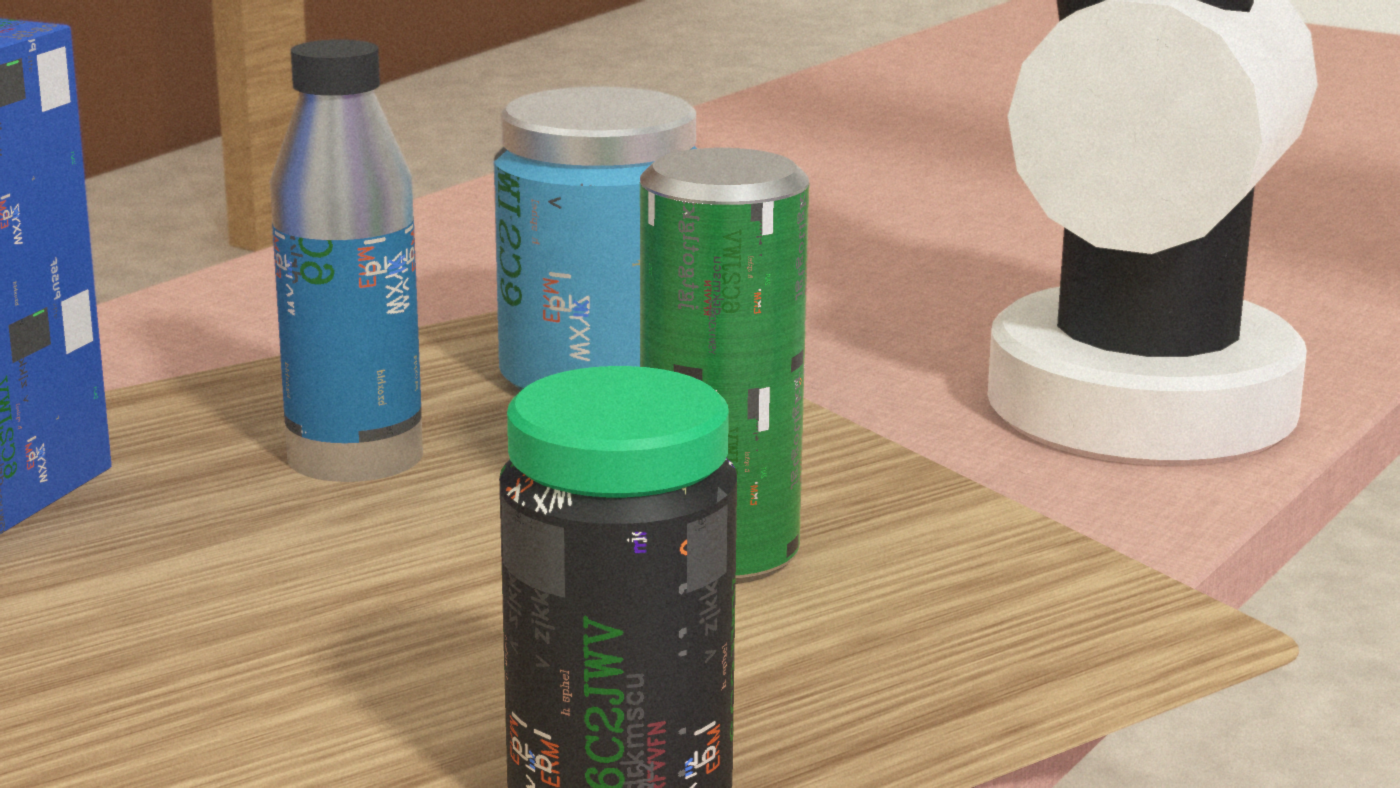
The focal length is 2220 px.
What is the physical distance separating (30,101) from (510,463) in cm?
27.0

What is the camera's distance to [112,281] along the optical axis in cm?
336.6

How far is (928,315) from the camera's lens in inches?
38.45

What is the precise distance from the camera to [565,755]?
56.0 centimetres

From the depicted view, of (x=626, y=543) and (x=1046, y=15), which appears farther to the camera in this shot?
(x=1046, y=15)

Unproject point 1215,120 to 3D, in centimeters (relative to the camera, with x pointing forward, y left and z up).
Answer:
(77.1, -17.9, 9.5)

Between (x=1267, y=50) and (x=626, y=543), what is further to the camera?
(x=1267, y=50)

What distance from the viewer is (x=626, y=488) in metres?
0.534

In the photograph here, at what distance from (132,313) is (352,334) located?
0.232 meters

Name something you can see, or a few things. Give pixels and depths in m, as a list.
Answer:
- jar (618, 582): 0.540 m
- bottle (345, 273): 0.769 m

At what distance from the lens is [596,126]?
831mm

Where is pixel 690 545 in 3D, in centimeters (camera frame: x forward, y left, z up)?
(54.3, 0.2, -3.7)

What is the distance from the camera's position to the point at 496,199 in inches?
33.89

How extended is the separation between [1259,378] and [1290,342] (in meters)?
0.037

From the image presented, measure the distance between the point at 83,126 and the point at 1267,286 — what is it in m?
3.180

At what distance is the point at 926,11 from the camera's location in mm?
5379

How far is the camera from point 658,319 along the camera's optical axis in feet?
2.275

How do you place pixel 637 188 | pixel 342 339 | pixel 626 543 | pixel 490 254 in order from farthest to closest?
pixel 490 254
pixel 637 188
pixel 342 339
pixel 626 543
